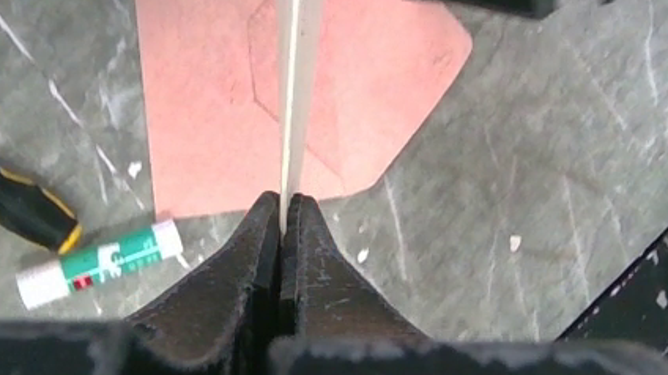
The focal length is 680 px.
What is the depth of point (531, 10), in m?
0.294
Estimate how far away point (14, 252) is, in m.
0.347
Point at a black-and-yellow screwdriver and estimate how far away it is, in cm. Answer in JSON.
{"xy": [29, 211], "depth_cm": 32.6}
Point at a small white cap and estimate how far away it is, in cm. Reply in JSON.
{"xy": [43, 285], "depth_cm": 33.4}
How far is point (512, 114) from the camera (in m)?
0.444
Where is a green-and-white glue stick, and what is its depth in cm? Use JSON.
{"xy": [95, 263], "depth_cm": 34.1}
